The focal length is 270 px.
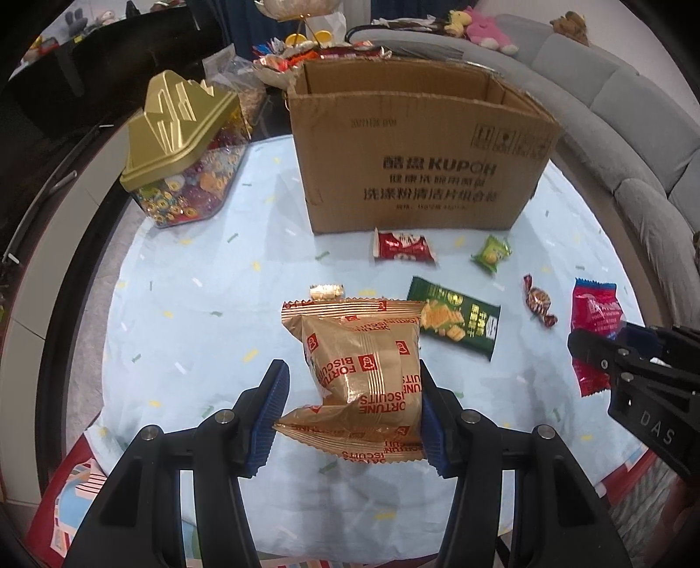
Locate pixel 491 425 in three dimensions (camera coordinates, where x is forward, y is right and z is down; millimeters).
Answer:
(68, 45, 40)

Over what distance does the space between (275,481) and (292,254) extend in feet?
0.687

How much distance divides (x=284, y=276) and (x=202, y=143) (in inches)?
7.26

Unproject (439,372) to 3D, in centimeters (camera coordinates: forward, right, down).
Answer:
(20.3, 7.5, 6.1)

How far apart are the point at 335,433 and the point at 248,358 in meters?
0.151

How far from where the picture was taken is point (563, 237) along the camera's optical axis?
0.266m

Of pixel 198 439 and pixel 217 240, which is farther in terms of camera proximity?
pixel 217 240

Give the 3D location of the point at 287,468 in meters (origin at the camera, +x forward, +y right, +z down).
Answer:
(0.173, -0.046, 0.131)

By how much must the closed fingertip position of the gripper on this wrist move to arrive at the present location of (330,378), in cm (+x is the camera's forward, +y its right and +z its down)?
(-4.0, -0.5, -0.7)

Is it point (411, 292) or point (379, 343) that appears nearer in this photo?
point (379, 343)

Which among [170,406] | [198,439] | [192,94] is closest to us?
[198,439]

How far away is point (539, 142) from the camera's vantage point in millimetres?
158

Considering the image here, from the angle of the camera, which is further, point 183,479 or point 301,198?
point 301,198

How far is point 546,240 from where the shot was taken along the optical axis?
0.263 metres

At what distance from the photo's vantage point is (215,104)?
0.873 feet

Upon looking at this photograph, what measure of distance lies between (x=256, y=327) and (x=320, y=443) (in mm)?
161

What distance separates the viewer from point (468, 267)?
0.249 meters

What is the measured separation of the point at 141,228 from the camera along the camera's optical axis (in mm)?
305

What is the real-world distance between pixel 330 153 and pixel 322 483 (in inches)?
9.84

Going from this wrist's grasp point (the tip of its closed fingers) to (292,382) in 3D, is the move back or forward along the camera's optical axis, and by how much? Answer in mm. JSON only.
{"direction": "forward", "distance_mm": 75}

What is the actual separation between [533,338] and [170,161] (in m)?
0.407

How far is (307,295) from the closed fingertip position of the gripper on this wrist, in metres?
0.123

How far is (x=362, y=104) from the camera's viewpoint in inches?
5.81

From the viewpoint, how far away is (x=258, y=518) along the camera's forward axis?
151 millimetres

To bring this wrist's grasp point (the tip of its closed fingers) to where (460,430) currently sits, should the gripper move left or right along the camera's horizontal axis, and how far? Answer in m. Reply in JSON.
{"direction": "right", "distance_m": 0.035}

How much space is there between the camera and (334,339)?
3.95 inches

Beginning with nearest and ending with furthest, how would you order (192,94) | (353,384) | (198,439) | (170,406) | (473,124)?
(198,439) → (353,384) → (473,124) → (170,406) → (192,94)
